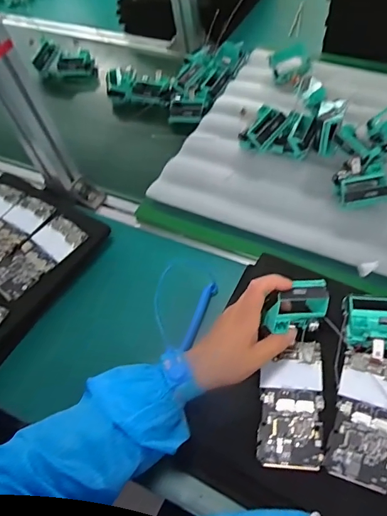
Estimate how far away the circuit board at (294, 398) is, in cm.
44.9
